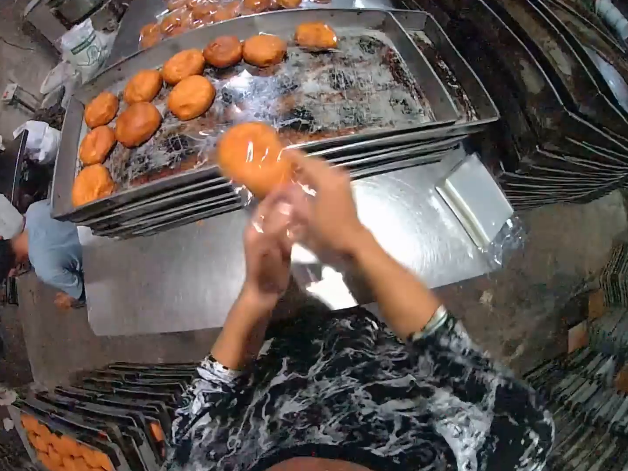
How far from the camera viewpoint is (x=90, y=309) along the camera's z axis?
591mm

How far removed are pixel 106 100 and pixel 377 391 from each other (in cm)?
72.1

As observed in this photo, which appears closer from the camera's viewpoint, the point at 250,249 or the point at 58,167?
the point at 250,249

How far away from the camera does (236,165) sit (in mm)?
296

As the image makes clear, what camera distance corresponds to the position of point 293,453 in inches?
6.46

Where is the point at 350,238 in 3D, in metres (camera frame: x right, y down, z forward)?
(0.042, 0.003, 0.311)

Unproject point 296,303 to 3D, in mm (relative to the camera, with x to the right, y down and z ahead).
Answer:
(-38, 149, 577)

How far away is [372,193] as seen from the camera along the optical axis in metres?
0.63

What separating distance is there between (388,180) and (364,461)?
594 millimetres

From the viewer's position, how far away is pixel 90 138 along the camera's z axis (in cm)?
39.4

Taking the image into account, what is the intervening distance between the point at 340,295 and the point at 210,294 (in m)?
0.32

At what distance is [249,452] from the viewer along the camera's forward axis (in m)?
0.18

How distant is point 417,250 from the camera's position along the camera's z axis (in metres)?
0.61

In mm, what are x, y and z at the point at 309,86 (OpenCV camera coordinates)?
(-2, -300, 484)

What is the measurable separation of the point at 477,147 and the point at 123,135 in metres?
0.81

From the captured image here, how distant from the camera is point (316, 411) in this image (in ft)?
0.69

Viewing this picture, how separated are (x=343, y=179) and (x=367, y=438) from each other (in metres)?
0.26

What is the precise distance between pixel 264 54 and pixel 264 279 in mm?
462

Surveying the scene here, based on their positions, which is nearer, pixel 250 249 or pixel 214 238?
pixel 250 249

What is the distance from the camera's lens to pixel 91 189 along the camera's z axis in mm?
380
